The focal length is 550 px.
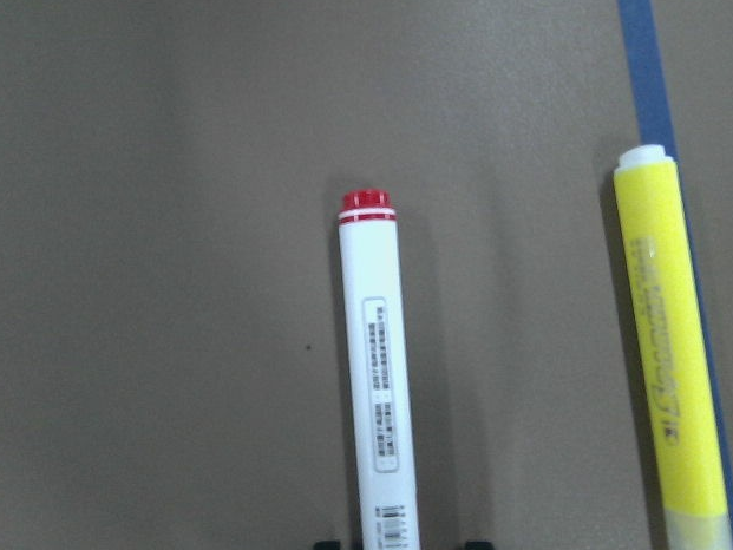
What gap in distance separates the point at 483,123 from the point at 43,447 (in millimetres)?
156

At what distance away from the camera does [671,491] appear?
0.145m

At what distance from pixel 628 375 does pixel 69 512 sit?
0.162 metres

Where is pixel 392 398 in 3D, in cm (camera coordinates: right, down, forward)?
(0.7, 3.2, 14.2)

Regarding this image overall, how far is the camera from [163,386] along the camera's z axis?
0.154 metres

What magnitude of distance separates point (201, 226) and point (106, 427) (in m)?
0.063

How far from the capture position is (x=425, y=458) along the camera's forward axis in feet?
0.506

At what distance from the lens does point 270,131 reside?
0.525 feet

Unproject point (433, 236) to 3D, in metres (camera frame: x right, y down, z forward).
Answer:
(0.019, -0.011, 0.159)

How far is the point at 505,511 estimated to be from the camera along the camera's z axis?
15.3 cm

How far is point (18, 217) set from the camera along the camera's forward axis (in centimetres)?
15.7

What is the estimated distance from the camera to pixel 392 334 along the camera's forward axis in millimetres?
144

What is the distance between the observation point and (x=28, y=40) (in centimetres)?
16.1

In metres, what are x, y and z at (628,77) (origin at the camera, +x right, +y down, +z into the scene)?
(0.077, -0.058, 0.162)

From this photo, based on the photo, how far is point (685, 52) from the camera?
6.43 inches

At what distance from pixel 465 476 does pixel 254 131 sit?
116 millimetres

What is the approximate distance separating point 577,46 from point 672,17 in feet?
0.100

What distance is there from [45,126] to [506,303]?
14.3 cm
